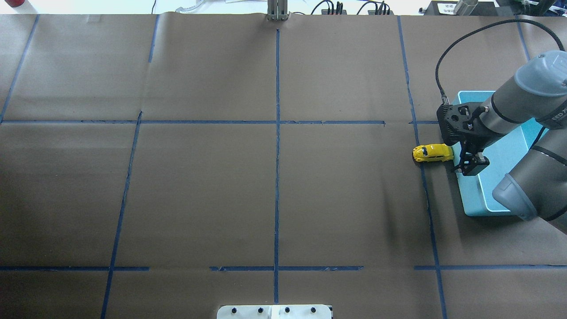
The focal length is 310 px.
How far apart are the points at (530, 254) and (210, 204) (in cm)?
81.9
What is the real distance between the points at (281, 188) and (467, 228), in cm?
49.1
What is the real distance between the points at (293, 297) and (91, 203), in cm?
57.4
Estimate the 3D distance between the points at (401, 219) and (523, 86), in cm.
41.5
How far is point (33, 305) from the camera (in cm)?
71.6
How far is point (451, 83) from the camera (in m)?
0.95
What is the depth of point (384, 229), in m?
0.79
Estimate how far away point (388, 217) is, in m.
0.80
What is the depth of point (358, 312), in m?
0.72
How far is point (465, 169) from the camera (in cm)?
68.3
